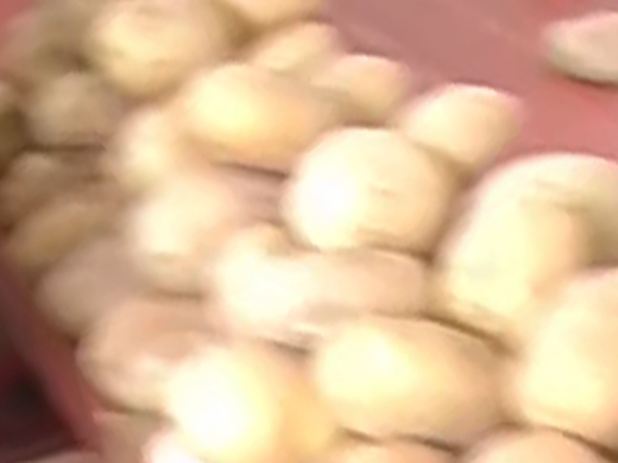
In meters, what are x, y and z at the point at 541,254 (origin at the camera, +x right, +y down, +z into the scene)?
(0.082, 0.008, 0.492)

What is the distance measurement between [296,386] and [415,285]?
0.188 feet

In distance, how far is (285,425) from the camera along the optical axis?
496 mm

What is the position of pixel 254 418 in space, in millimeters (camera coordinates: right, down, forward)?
(-20, 69, 502)

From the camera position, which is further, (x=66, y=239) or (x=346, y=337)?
(x=66, y=239)

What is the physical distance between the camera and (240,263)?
0.547 metres

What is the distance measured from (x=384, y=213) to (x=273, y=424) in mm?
97

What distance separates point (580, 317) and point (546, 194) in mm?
60

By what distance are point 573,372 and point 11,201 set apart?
32.7 centimetres

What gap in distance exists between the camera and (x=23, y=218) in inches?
26.35

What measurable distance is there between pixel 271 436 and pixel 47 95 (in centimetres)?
23.0

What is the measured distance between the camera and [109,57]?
630 mm

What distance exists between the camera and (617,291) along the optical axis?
1.584 ft

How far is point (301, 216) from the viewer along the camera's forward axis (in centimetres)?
54.3

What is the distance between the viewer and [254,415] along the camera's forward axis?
0.502 m

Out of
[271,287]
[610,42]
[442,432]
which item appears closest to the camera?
[442,432]

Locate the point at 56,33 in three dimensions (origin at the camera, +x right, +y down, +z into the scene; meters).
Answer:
(-0.133, -0.104, 0.711)

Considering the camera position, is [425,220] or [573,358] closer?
[573,358]

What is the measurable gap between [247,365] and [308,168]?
0.294 ft

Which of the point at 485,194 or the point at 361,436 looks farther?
the point at 485,194

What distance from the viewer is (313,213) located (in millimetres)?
539

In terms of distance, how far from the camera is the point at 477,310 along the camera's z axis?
505 millimetres

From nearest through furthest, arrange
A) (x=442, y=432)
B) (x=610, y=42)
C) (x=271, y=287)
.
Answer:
1. (x=442, y=432)
2. (x=271, y=287)
3. (x=610, y=42)
